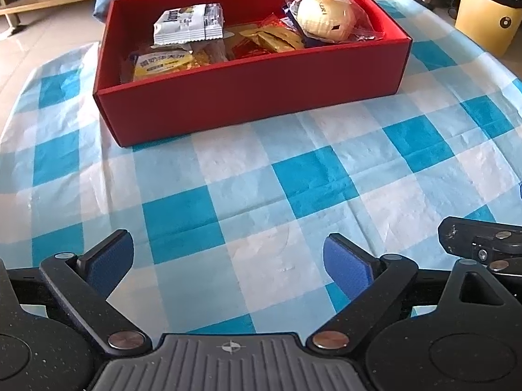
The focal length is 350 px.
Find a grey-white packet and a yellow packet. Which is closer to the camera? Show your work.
Grey-white packet: at (187, 24), depth ≈ 27.3 cm
Yellow packet: at (162, 63), depth ≈ 30.4 cm
Depths: 27.3 < 30.4
Closer: grey-white packet
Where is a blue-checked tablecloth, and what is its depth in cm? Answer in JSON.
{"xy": [277, 198], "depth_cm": 27.0}
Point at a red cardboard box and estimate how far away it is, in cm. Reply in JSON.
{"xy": [254, 86], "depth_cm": 28.7}
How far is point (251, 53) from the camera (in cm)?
34.7
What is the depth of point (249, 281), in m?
0.234
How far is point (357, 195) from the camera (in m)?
0.264
